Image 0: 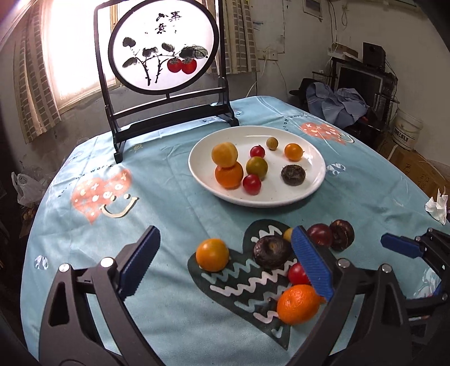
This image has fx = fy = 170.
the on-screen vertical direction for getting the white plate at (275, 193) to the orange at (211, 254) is down
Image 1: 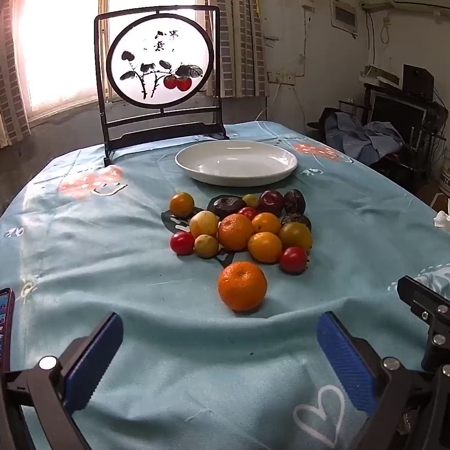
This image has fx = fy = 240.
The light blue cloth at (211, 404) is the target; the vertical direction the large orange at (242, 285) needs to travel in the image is down.
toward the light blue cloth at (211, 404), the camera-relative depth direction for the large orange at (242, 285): closer
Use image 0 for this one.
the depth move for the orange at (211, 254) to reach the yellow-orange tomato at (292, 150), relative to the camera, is farther
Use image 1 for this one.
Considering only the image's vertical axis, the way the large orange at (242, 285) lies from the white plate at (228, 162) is down.
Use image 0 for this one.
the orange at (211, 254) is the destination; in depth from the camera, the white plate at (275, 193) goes closer
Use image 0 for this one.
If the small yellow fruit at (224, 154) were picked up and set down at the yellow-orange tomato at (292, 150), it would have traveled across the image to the right.
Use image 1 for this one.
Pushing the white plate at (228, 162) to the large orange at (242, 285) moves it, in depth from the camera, closer
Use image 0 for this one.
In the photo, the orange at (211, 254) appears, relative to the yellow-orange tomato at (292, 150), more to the left.
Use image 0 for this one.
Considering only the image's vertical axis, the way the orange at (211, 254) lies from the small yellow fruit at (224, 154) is down.
